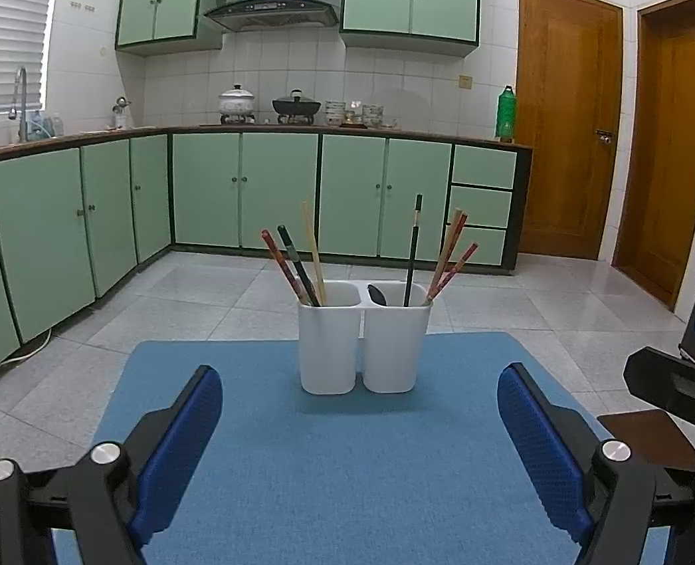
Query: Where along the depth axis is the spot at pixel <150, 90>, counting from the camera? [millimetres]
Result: 2506 millimetres from the camera.
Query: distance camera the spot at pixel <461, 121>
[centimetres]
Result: The spot at pixel <461, 121> sits about 246.7 centimetres away.
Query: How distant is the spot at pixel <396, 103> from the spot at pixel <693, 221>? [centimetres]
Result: It's about 201.7 centimetres.
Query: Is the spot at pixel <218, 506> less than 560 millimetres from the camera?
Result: yes
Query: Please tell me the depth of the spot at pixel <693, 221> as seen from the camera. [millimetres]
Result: Estimated at 1690 millimetres.
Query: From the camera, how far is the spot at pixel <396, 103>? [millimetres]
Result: About 2461 millimetres from the camera.
